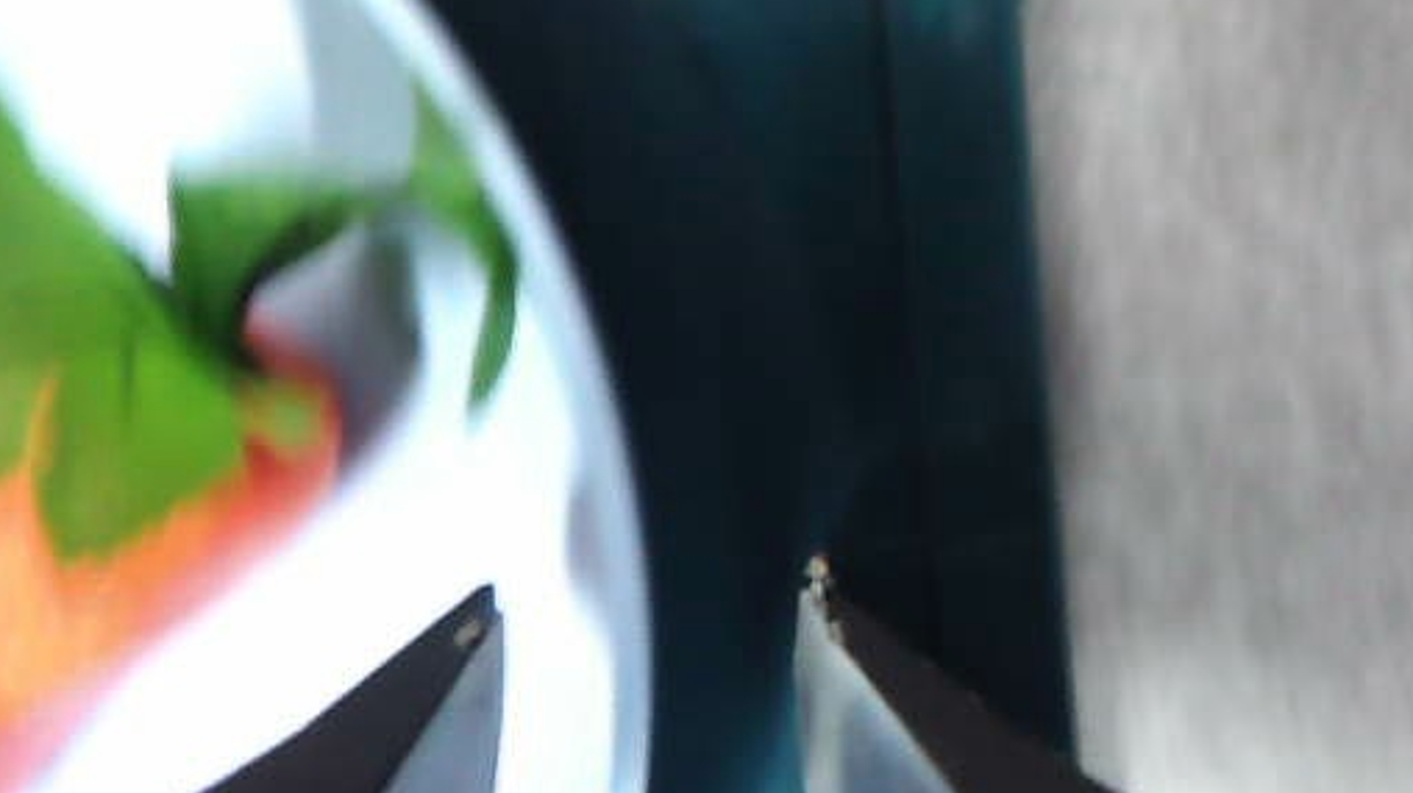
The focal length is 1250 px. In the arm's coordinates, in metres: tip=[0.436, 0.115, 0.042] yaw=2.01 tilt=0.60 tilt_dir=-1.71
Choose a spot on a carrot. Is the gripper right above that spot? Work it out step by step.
Carrot: at (9, 641)
Going straight down, the gripper lands at: (663, 676)
Error right in the image ≈ -0.079 m
Error up in the image ≈ -0.005 m, after correcting for the viewing angle (in raw pixels, the point is above the landing spot)
Image right, in the arm's axes = (cos(yaw), sin(yaw)) = (cos(2.01), sin(2.01)) = (-0.425, 0.905)
Image up, in the arm's axes = (-sin(yaw), cos(yaw)) = (-0.905, -0.425)
Move = error right * image right + error up * image up = -0.079 * (-0.425, 0.905) + (-0.005) * (-0.905, -0.425) = (0.038, -0.069) m
Target = tip + move = (0.436, 0.115) + (0.038, -0.069) = (0.474, 0.046) m
Length of the move = sqrt(0.038^2 + (-0.069)^2) = 0.079 m
Lined up (within 0.02 m)? 0.079 >= 0.02, so no
